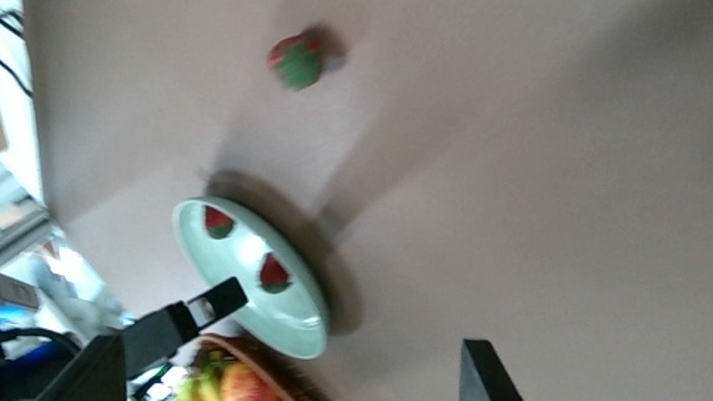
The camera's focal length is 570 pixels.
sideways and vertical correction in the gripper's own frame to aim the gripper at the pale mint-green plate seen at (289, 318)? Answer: Move the gripper 32mm to the left and 160mm down.
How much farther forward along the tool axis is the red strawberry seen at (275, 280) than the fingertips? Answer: Close to 340mm.
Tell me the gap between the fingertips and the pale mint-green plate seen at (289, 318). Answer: About 418mm.
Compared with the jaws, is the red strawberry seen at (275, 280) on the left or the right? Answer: From what I can see, left.
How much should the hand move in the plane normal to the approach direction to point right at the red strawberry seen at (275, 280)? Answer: In the gripper's own frame, pointing the fingers straight at the red strawberry seen at (275, 280) calls for a shift of 40mm to the left and 103mm down.
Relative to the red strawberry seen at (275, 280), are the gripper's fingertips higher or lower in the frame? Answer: In the frame, the gripper's fingertips appear lower than the red strawberry seen at (275, 280).
